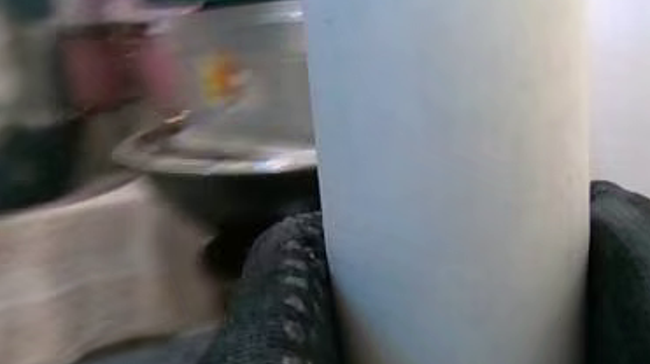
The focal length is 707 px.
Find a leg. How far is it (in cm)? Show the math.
Position in the image: (445, 167)
Opposite edges: (322, 212), (587, 206)
Apparent size = √((587 - 322)² + (212 - 206)²) = 265 px
Physical size ≈ 2.9 cm
Depth = focal length · physical size / apparent size = 707 · 2.9 / 265 = 7.7 cm
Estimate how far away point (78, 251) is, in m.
0.857
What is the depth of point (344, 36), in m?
0.071
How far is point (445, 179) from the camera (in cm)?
7.1
